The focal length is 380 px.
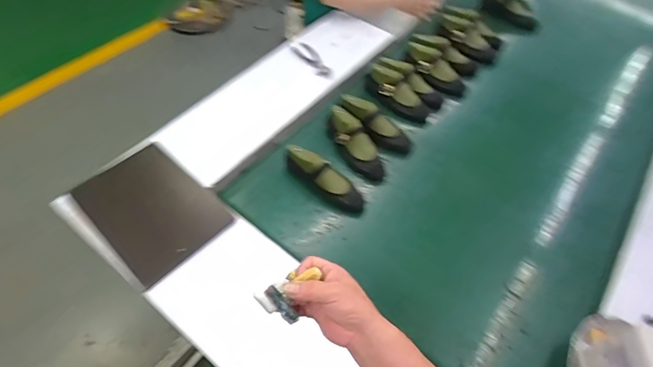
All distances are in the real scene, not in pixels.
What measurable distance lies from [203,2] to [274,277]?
2.41 m

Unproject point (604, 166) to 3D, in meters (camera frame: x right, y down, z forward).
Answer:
(0.764, -0.046, 1.050)

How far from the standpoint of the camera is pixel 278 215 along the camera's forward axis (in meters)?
0.96

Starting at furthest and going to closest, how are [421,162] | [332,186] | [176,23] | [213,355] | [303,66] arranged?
[176,23] → [303,66] → [421,162] → [332,186] → [213,355]

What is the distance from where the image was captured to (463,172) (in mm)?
1127

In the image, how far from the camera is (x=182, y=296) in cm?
76.4

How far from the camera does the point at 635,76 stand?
1288 mm

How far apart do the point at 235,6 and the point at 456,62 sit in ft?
6.14

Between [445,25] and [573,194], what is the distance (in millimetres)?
692

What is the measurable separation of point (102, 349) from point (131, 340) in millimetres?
103

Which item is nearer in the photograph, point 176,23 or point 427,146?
point 427,146

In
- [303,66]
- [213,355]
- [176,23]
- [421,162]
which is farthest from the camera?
[176,23]

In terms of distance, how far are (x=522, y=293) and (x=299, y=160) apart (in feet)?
1.93

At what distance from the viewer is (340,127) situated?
1.04 m

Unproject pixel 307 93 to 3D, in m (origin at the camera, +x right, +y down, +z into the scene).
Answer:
(-0.062, -0.296, 1.253)

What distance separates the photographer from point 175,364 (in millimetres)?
1161

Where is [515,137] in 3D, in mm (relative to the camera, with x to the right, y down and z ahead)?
(640, -158, 1298)

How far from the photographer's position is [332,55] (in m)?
1.43

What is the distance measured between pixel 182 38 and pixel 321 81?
1.81 meters

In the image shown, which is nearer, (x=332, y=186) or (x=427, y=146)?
(x=332, y=186)

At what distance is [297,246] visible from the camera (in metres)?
0.89

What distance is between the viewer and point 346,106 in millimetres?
1060

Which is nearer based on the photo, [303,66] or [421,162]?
[421,162]
